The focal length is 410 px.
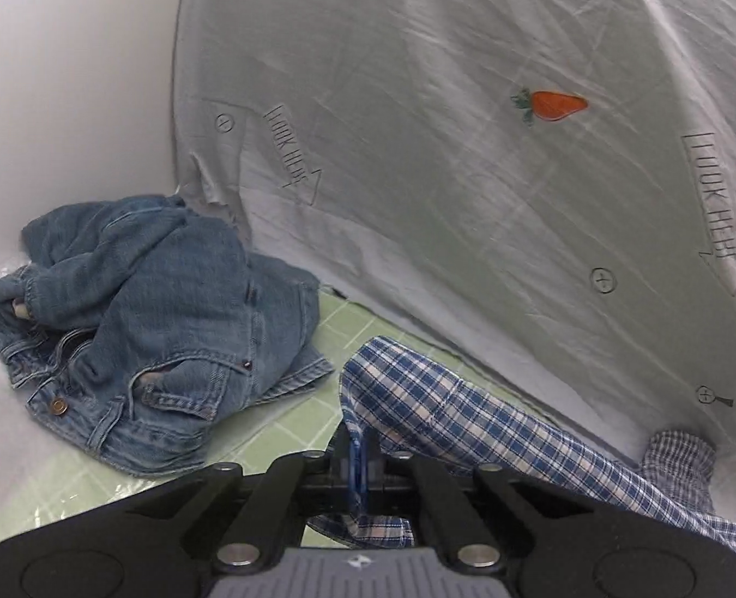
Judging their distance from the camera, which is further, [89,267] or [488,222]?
[488,222]

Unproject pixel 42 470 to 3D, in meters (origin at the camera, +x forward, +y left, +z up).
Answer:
(0.214, 0.249, -0.124)

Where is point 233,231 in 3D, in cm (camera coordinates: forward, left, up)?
(38.7, 13.4, 6.9)

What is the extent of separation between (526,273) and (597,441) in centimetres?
22.0

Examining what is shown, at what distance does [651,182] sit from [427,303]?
0.289 m

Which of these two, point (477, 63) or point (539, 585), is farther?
point (477, 63)

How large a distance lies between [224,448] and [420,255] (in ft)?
0.989

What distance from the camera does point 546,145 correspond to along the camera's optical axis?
338mm

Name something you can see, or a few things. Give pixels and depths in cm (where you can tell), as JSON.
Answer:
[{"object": "crumpled denim jacket", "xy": [152, 336], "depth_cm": 29.7}, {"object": "plain white wall", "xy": [41, 79]}, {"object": "blue checked shirt", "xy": [466, 411]}]

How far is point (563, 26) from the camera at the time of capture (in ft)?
0.882

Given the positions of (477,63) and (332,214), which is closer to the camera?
(477,63)

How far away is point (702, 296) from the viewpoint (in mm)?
294

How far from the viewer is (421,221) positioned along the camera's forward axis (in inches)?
17.69

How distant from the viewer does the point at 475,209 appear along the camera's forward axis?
404mm

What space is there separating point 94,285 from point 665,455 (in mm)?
620

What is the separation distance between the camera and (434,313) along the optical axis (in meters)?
0.475

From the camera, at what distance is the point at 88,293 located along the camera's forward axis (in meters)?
0.282

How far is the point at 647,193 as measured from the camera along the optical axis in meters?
0.295
